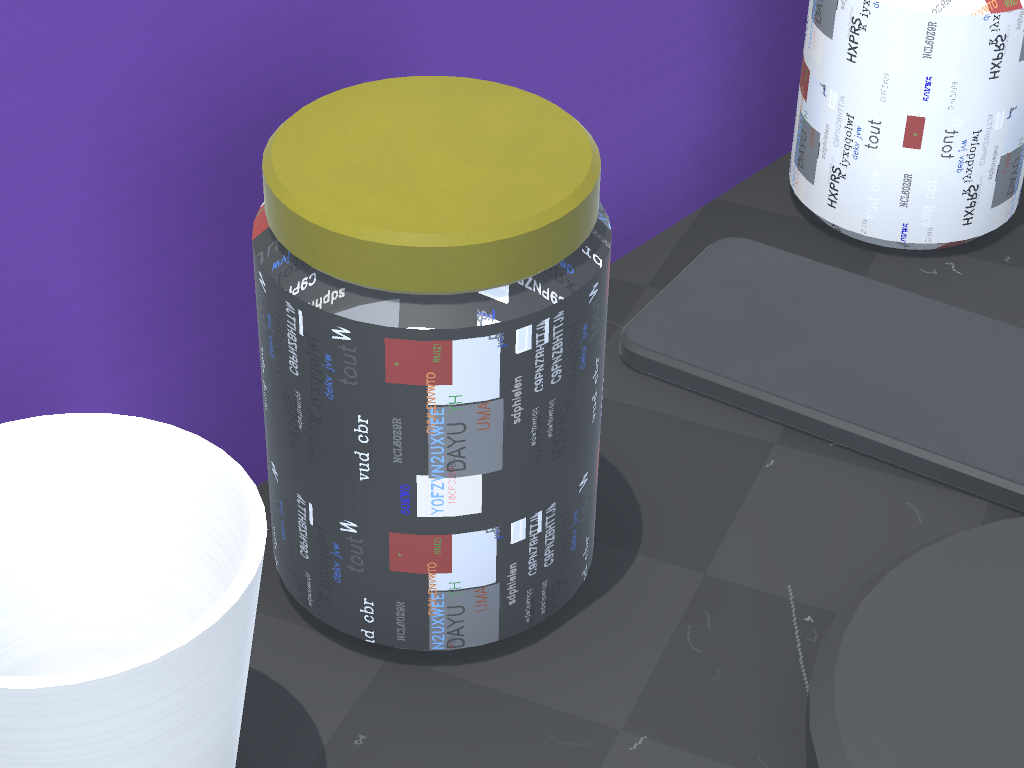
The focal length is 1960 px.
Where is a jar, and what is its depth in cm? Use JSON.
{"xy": [432, 357], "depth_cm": 40.9}
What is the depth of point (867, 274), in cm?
60.5
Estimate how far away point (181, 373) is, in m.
0.475
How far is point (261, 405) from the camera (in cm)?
50.3
